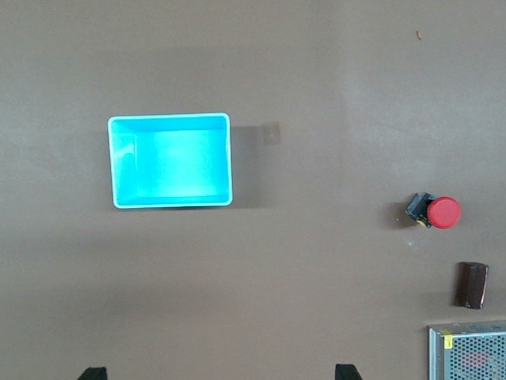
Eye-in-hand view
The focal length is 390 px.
Is the red cap near (444, 210) on the left or right of the gripper as seen in the photo? -> Right
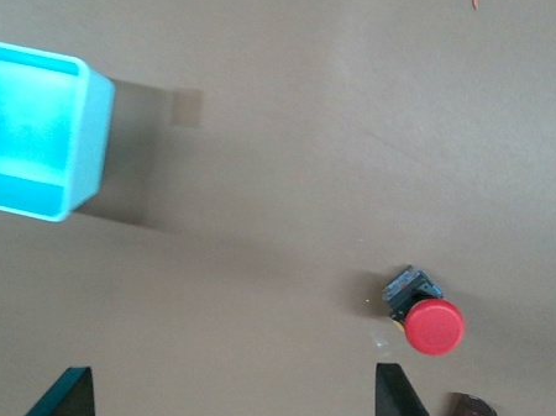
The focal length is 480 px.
Is the red cap near (434, 320) on the left or right of the gripper as seen in the photo? -> Right
